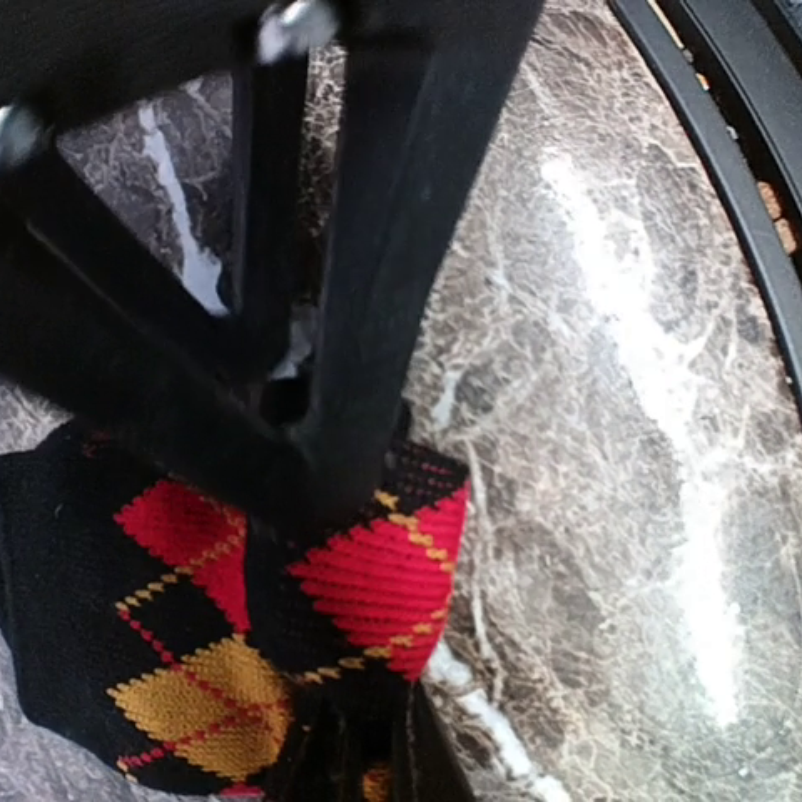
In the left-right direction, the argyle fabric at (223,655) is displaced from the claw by 30 mm to the left.
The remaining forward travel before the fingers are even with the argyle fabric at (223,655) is 14 mm.
